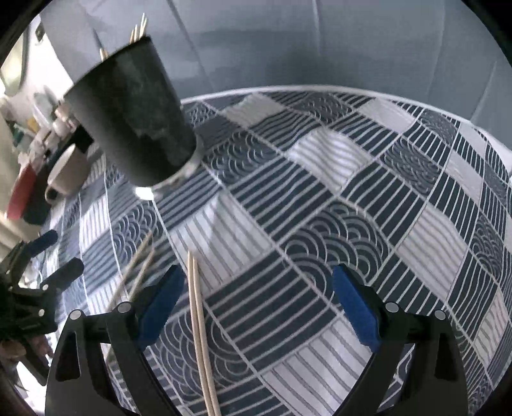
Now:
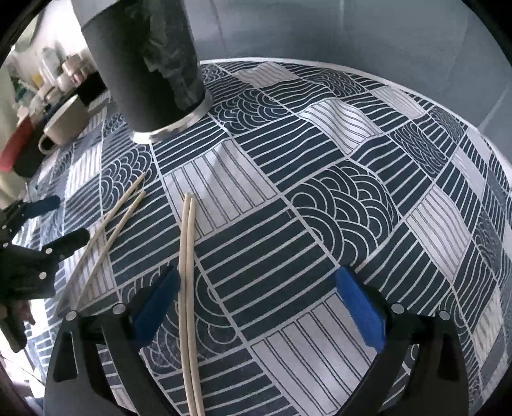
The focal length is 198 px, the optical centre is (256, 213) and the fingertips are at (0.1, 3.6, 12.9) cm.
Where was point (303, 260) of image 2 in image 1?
[299, 303]
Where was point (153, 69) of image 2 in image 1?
[142, 134]
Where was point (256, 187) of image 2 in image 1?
[253, 240]
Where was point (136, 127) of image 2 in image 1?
[137, 183]
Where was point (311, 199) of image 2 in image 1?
[303, 247]
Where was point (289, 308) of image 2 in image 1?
[289, 343]
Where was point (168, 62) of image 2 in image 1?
[154, 124]
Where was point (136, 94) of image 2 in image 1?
[131, 158]
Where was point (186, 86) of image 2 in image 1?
[176, 143]
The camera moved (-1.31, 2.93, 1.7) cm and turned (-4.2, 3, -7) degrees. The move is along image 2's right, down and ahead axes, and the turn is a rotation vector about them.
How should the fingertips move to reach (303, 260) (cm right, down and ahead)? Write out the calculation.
Match in image 1: (299, 303)
Lens distortion: too large to triangulate
Estimated depth ≈ 12.0 cm
Right of the camera ≈ 3.0 cm
Down from the camera ≈ 3.0 cm
Offset = (right, down, depth) - fingertips = (3.0, 3.0, 12.0) - (0.1, 3.6, 12.9) = (2.9, -0.6, -0.9) cm
Between the fingers? maybe
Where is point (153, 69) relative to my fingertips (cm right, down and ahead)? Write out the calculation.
Match in image 1: (142, 134)
Lens distortion: too large to triangulate
Estimated depth ≈ 12.3 cm
Right of the camera ≈ -9.1 cm
Down from the camera ≈ -12.7 cm
Offset = (right, down, depth) - fingertips = (-9.1, -12.7, 12.3) - (0.1, 3.6, 12.9) = (-9.2, -16.3, -0.6) cm
Between the fingers? no
